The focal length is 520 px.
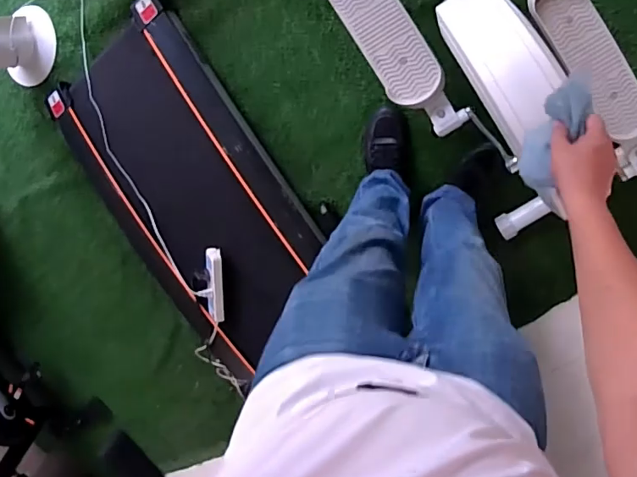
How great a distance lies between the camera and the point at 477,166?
125.6 centimetres

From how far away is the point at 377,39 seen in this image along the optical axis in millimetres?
978

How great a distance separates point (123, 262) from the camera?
1.634 m

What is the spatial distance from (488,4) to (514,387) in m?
0.611

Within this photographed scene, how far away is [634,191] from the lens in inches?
48.52

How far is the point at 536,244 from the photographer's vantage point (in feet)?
4.216

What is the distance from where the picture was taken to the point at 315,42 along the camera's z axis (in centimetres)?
125.5

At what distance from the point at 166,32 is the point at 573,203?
3.715 ft

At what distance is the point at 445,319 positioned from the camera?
72.3 centimetres

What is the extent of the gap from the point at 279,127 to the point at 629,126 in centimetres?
87.5

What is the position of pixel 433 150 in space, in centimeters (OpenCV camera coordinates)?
(28.8, -22.2, 127.7)

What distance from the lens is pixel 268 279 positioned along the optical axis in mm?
1399

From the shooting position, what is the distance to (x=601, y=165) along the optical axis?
513mm

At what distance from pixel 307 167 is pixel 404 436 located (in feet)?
3.651

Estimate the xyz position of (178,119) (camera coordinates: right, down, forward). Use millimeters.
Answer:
(-376, -307, 1322)

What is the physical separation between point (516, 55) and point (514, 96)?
0.066m

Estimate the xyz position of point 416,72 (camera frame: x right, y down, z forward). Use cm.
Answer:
(18.7, -32.5, 97.4)
